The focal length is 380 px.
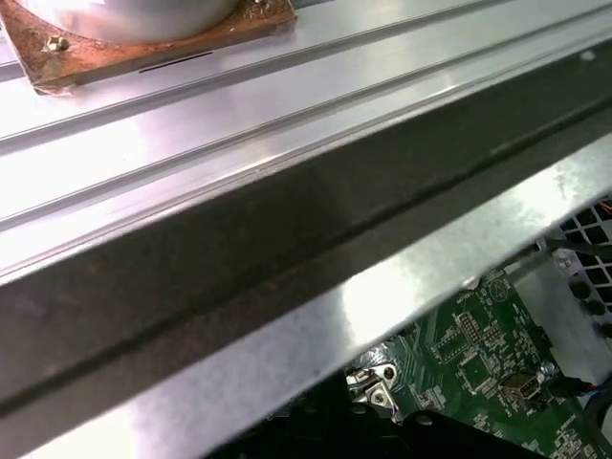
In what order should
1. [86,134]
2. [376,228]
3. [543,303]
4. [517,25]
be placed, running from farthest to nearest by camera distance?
[517,25] > [543,303] > [86,134] > [376,228]

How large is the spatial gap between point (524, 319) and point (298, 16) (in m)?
0.238

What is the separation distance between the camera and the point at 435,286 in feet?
0.125

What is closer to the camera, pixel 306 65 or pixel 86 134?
pixel 86 134

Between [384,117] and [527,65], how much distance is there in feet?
0.476

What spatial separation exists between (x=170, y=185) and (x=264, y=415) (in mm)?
188

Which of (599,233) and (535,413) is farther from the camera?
(599,233)

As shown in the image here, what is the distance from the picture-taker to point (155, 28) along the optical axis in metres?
0.204

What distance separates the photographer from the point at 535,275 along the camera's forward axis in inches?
9.66

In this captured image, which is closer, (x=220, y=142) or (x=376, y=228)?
(x=376, y=228)

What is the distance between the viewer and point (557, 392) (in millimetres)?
211

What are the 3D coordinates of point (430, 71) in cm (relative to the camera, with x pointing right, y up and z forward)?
(9.1, 11.6, 27.0)

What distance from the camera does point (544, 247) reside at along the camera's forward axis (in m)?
0.249

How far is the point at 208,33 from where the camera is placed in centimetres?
22.2

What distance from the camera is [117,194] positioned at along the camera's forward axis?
0.194 metres

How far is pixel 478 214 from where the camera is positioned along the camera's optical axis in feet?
0.136

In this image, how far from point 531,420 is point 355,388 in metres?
0.107

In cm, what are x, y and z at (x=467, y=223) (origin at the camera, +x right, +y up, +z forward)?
(1.8, 0.1, 4.1)

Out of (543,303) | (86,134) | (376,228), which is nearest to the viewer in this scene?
(376,228)

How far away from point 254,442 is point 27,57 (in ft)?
0.700

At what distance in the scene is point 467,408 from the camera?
0.640 ft

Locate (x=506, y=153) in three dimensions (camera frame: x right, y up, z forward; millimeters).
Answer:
(24, 9, 44)

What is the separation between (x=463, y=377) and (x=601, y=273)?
0.400ft
